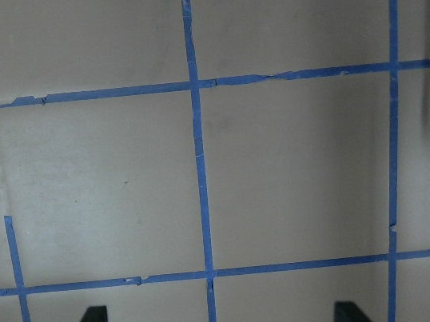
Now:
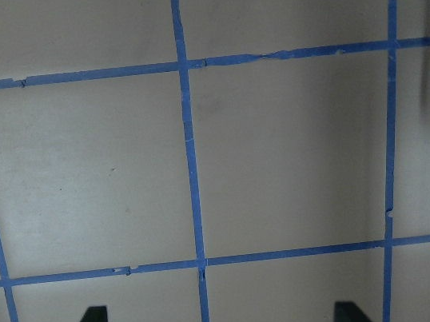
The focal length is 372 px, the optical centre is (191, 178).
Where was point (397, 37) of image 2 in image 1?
[398, 60]
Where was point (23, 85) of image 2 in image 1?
[43, 102]
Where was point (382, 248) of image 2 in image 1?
[386, 262]
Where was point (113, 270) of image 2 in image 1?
[125, 280]
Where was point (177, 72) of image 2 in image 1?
[189, 91]
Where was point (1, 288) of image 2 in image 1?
[16, 296]
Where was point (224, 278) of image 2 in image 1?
[231, 289]
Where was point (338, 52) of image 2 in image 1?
[342, 73]
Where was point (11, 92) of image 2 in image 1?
[32, 108]
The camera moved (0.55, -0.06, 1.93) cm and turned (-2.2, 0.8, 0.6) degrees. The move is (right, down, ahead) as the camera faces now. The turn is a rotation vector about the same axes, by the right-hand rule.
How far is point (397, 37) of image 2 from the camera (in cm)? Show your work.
Match in image 1: (398, 60)
Lens distortion: small
Without the rotation = (398, 60) rotated by (2.2, -0.8, -0.6) degrees = (393, 43)
Disparity in y = 43 - 37 = 6 px, too small to triangulate
Depth ≈ 42.0 cm
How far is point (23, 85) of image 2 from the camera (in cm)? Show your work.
Match in image 1: (43, 102)
Lens distortion: small
Without the rotation = (43, 102) rotated by (2.2, -0.8, -0.6) degrees = (35, 88)
Disparity in x = 35 - 23 = 12 px
Pixels from centre = 35 - 191 = -156 px
Depth = (focal length × move right - pixels from centre × move ahead) / disparity = (372 × 0.55 - (-156) × 1.93) / 12 = (204.6 - (-301.08)) / 12 = 505.68 / 12 = 42.1 cm
